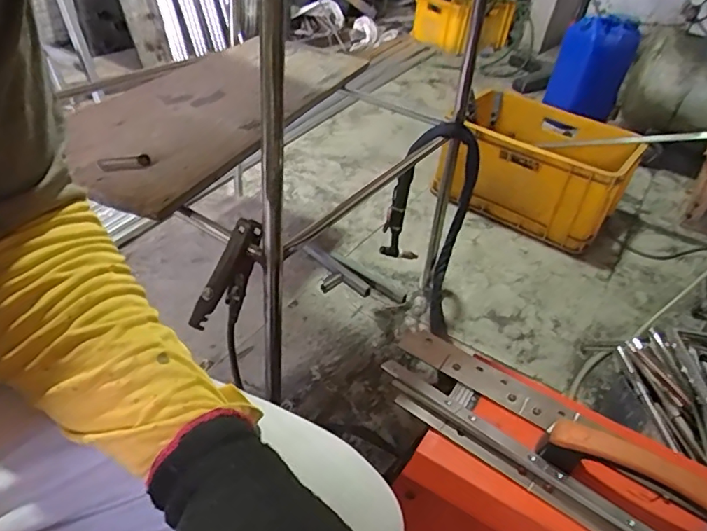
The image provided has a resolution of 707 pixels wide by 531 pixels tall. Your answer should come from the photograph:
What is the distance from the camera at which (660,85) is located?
1.932m

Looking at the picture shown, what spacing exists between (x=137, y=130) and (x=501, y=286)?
966 millimetres

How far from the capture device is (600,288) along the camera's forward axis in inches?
55.94

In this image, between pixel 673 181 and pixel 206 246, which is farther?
pixel 673 181

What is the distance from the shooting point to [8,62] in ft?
0.856

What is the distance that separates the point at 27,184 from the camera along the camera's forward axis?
0.302 metres

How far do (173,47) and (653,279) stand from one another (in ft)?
6.907

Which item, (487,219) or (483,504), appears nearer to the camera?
(483,504)

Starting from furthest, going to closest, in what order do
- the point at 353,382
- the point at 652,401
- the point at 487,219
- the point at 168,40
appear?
the point at 168,40 > the point at 487,219 > the point at 353,382 > the point at 652,401

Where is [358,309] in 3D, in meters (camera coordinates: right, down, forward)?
(0.011, 0.104, 1.246)

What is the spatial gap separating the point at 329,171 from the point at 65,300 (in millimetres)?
1627

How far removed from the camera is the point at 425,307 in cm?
129.4

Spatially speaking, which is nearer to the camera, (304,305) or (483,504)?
(483,504)

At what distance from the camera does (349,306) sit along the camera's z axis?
1257 millimetres

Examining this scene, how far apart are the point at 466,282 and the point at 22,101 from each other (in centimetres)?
119.0

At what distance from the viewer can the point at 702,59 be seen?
5.526ft

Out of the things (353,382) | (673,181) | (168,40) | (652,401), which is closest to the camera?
(652,401)

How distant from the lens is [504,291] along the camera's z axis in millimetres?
1377

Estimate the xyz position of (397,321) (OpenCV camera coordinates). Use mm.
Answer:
(103, 132, 1233)

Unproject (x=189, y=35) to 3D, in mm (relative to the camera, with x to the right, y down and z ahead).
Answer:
(-730, -1023, 2334)

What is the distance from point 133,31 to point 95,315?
236.2cm

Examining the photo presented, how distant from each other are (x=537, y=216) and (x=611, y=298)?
323mm

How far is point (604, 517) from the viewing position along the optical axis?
0.495 meters
